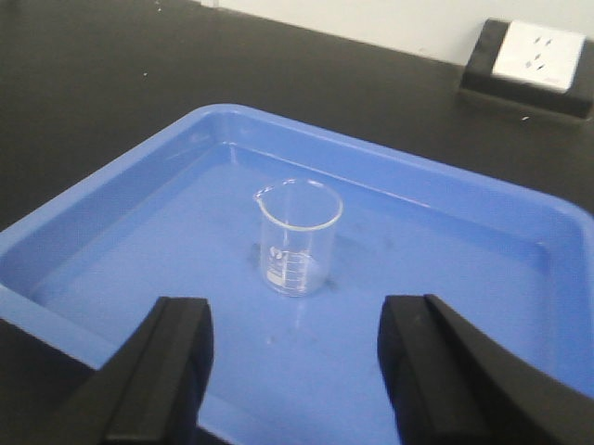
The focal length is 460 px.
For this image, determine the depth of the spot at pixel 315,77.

Roughly 58.3 cm.

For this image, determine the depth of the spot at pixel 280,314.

Roughly 27.9 cm.

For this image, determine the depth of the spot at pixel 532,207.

Roughly 35.1 cm.

